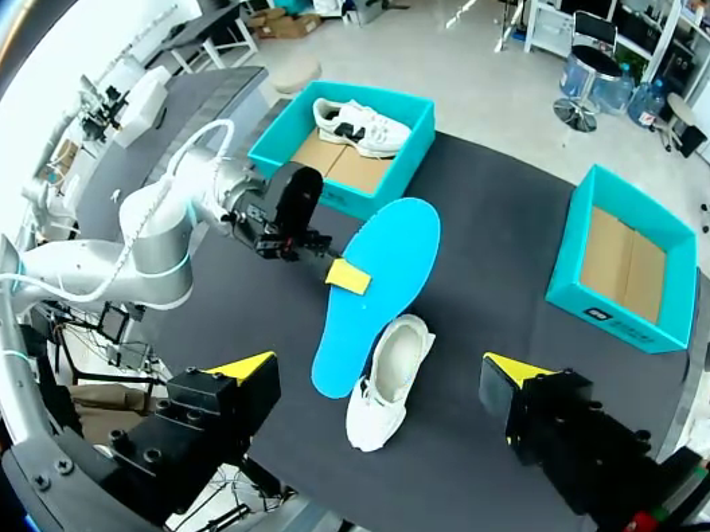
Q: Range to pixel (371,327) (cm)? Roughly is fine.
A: 29 centimetres
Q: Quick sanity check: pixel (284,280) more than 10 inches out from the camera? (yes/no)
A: yes
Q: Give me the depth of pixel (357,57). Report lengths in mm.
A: 2073 millimetres
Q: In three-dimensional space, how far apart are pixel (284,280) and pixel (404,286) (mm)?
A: 447 millimetres
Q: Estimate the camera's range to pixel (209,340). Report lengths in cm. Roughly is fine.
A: 68 centimetres
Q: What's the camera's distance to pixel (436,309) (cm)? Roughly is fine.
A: 56 centimetres
